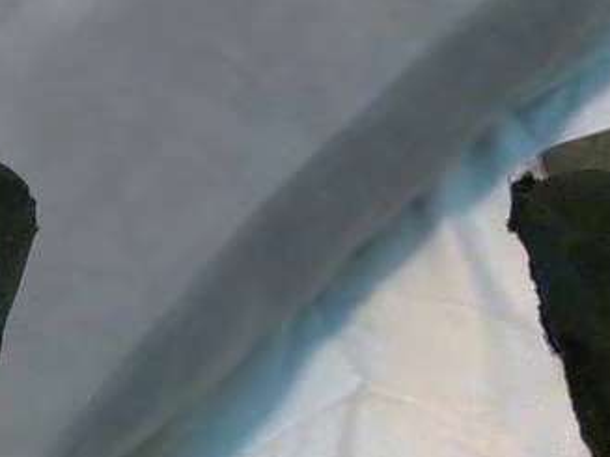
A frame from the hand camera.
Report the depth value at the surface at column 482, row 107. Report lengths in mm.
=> 262mm, roughly.
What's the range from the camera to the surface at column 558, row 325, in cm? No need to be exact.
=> It's 10cm away.
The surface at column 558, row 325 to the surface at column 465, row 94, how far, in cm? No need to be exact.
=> About 16cm, straight-line.
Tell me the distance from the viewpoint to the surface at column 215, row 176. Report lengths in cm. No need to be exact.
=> Maybe 20cm.
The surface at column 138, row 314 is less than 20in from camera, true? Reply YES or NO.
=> YES
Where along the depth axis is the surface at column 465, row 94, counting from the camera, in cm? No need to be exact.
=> Close to 25cm.
